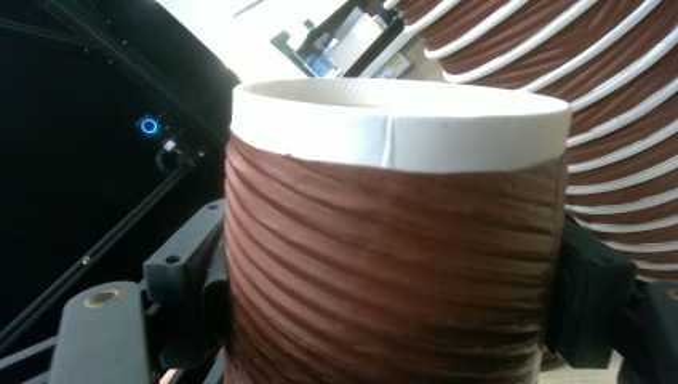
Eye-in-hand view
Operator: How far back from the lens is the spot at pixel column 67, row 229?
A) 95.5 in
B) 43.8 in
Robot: B)
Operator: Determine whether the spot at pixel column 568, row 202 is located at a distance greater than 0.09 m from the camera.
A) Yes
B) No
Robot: A)
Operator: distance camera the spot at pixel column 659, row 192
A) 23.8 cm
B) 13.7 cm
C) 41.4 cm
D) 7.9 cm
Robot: B)
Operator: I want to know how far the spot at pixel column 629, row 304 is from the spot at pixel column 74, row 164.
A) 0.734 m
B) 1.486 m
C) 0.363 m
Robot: B)
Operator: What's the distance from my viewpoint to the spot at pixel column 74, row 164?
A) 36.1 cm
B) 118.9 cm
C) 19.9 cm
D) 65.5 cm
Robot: B)
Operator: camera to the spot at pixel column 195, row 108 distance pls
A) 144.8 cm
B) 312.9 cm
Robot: A)
